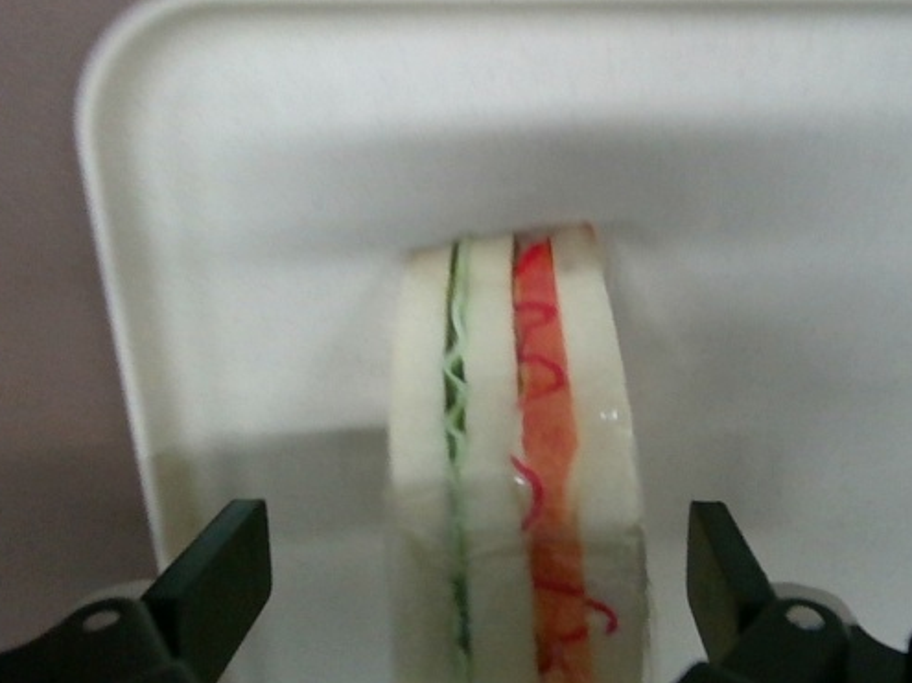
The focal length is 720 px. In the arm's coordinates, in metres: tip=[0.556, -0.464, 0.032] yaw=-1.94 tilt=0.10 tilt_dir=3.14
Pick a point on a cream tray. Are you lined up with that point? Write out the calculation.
Cream tray: pixel (865, 162)
Going straight down, the gripper lands at: (484, 510)
Gap right in the image ≈ 0.096 m
Gap up in the image ≈ 0.075 m
Image right, in the arm's axes = (cos(yaw), sin(yaw)) = (cos(-1.94), sin(-1.94)) = (-0.361, -0.933)
Image up, in the arm's axes = (-sin(yaw), cos(yaw)) = (0.933, -0.361)
Move = gap right × image right + gap up × image up = 0.096 × (-0.361, -0.933) + 0.075 × (0.933, -0.361) = (0.035, -0.117) m
New position = tip + move = (0.556, -0.464) + (0.035, -0.117) = (0.591, -0.581) m
Distance to move = √(0.035² + (-0.117)²) = 0.122 m
Lined up (within 0.02 m)? 0.122 ≥ 0.02, so no
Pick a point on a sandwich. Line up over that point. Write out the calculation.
Sandwich: pixel (518, 459)
Going straight down, the gripper lands at: (484, 510)
Gap right in the image ≈ 0.007 m
Gap up in the image ≈ 0.022 m
Image right, in the arm's axes = (cos(yaw), sin(yaw)) = (cos(-1.94), sin(-1.94)) = (-0.361, -0.933)
Image up, in the arm's axes = (-sin(yaw), cos(yaw)) = (0.933, -0.361)
Move = gap right × image right + gap up × image up = 0.007 × (-0.361, -0.933) + 0.022 × (0.933, -0.361) = (0.018, -0.014) m
New position = tip + move = (0.556, -0.464) + (0.018, -0.014) = (0.574, -0.478) m
Distance to move = √(0.018² + (-0.014)²) = 0.023 m
Lined up before moving (within 0.02 m)? 0.023 ≥ 0.02, so no
